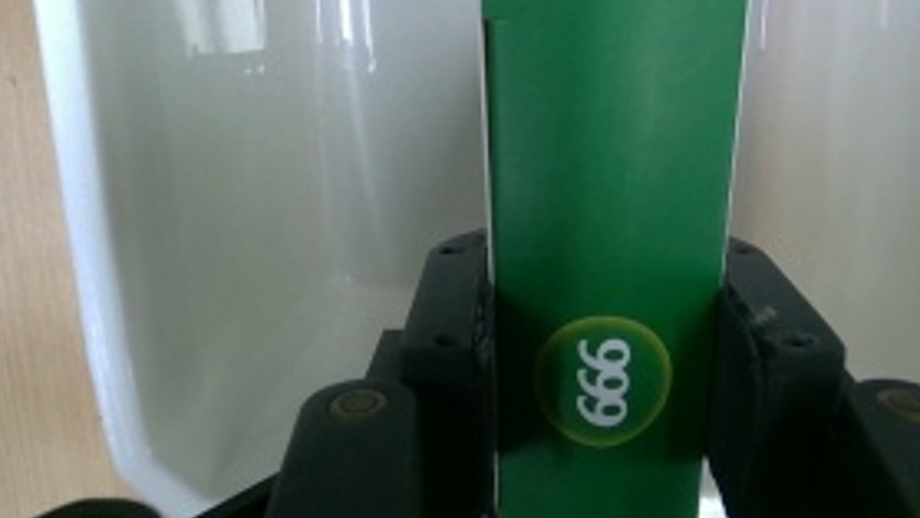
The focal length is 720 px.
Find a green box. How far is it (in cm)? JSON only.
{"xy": [614, 28], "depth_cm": 7.8}
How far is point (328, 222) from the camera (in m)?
0.252
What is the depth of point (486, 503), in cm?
8.6
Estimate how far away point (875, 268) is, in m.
0.179
